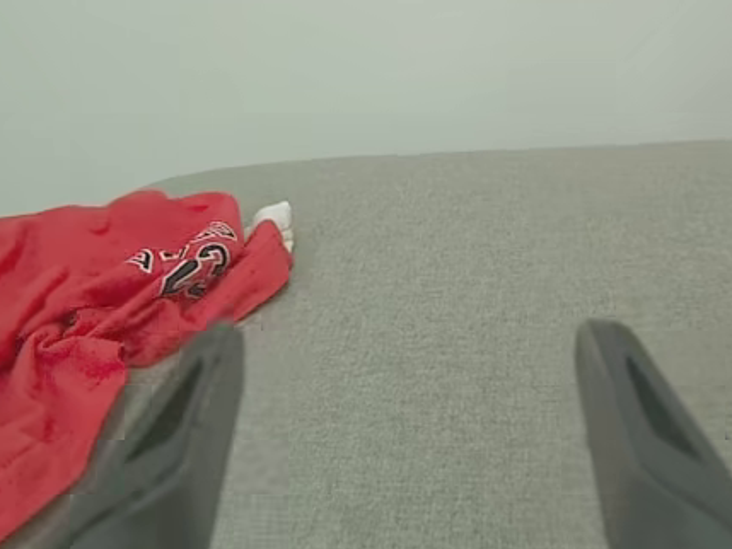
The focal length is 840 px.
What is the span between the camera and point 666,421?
91 mm

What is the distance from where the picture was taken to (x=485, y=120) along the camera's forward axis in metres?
0.69

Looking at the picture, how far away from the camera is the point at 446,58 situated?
0.68 metres

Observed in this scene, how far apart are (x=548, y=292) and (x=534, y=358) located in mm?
46

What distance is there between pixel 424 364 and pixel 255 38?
453 mm

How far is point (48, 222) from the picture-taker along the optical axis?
1.539ft

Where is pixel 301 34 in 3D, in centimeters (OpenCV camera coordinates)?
(-5.2, -19.4, 68.7)

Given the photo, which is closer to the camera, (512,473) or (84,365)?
(512,473)

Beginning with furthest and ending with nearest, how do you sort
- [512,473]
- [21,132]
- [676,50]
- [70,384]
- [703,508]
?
1. [21,132]
2. [676,50]
3. [70,384]
4. [512,473]
5. [703,508]

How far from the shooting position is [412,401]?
0.30m

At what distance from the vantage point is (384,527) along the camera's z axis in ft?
0.85

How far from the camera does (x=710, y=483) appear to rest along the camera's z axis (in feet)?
0.26

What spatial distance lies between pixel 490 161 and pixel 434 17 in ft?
0.70

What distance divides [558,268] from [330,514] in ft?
0.52

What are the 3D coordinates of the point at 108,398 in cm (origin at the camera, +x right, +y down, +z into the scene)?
(-10.0, 4.8, 32.3)

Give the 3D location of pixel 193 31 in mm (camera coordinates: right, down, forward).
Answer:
(-142, -201, 702)

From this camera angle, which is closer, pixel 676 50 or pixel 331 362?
pixel 331 362

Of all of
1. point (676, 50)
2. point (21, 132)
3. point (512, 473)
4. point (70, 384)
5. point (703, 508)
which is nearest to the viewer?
point (703, 508)

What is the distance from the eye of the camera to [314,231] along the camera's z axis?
43.8cm

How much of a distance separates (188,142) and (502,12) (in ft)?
0.96

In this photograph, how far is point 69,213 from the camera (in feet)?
1.56

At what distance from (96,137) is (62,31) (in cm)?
9.4

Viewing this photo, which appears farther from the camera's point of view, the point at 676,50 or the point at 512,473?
the point at 676,50
